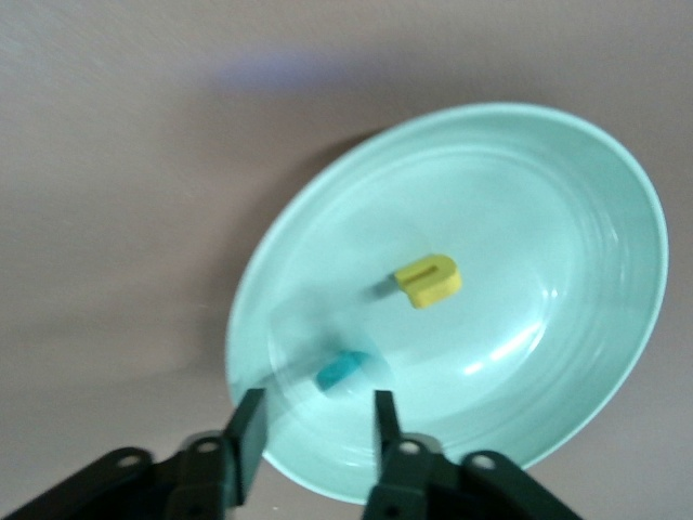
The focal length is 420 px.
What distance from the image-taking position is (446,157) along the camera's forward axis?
162 millimetres

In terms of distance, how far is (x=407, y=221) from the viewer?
174mm

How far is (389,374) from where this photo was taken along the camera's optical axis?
0.675 ft

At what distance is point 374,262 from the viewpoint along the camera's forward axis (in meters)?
0.178

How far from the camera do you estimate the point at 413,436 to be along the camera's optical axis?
0.127 m

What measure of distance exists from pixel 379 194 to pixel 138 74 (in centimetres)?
9.3

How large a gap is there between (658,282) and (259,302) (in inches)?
7.02

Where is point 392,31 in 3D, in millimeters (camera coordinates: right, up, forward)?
(15, 82, 148)

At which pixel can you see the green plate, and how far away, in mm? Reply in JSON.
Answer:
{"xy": [607, 218], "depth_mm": 182}

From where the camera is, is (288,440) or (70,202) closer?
(70,202)

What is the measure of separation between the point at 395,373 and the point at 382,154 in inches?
4.33

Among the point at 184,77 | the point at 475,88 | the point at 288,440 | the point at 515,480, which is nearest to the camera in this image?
the point at 515,480

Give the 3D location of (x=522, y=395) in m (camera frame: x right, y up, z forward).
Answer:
(0.094, -0.073, 0.227)

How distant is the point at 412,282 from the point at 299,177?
0.062 m

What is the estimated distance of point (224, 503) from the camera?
0.295ft

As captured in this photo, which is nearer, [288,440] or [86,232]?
[86,232]

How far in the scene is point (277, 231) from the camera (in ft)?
0.464

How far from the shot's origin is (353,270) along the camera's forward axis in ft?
0.582
